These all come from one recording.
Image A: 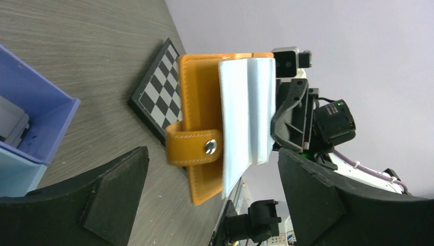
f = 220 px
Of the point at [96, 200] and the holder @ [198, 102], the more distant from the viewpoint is the holder @ [198, 102].
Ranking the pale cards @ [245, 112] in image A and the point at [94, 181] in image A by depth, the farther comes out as the pale cards @ [245, 112] in image A.
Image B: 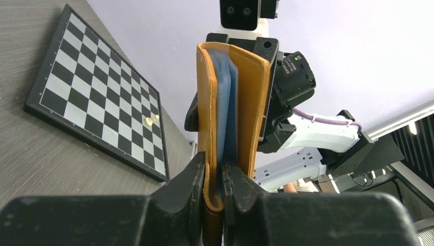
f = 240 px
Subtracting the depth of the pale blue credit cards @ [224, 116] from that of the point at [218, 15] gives 22.3 inches.
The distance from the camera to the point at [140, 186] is 18.4 inches.
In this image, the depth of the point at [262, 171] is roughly 22.2 inches.
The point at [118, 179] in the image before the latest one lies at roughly 4.0 inches from the camera.
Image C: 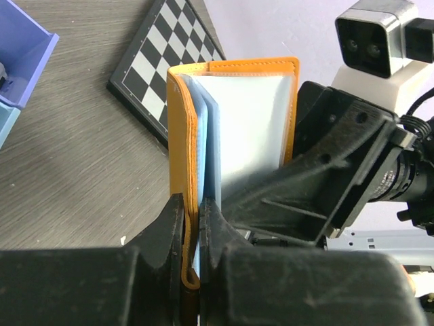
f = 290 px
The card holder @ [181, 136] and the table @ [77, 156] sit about 8.5 inches from each other.
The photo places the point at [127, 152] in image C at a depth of 14.2 inches.
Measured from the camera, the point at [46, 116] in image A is 8.9 inches away.
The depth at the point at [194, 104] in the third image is 4.8 inches.
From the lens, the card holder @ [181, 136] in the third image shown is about 4.9 inches away.
